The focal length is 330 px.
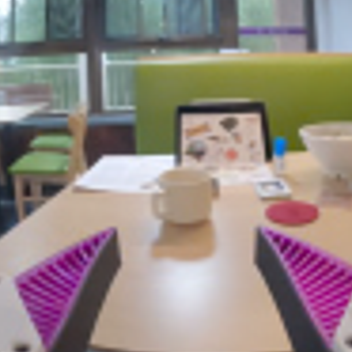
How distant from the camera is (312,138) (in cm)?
63.8

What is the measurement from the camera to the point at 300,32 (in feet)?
8.46

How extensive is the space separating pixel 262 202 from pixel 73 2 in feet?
9.10

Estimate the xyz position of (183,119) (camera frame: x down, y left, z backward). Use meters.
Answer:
(-0.153, -0.020, -0.890)

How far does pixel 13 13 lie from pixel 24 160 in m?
1.60

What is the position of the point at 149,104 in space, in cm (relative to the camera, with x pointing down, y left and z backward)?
(-30.6, 11.6, -139.7)

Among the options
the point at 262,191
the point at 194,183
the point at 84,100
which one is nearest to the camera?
the point at 194,183

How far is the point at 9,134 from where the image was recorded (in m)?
2.69

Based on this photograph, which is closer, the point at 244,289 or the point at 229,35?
the point at 244,289

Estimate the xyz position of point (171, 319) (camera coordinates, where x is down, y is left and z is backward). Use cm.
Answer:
(14.8, 0.5, -31.4)

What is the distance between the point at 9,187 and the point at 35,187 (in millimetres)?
563

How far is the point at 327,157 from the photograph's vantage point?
0.63 m

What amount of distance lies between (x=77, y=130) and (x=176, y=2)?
1484 millimetres

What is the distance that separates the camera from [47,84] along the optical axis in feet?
9.30

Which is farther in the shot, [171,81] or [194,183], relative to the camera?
[171,81]

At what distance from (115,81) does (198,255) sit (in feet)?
8.69

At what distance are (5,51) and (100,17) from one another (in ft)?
3.31

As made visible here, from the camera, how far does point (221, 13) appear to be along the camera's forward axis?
2.56 m

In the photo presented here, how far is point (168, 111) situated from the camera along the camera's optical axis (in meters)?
1.40

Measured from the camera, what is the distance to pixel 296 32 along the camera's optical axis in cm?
258.0

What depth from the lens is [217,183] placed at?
693 millimetres

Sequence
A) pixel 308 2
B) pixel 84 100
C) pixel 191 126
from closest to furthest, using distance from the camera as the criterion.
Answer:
1. pixel 191 126
2. pixel 308 2
3. pixel 84 100

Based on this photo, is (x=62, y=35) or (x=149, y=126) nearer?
(x=149, y=126)
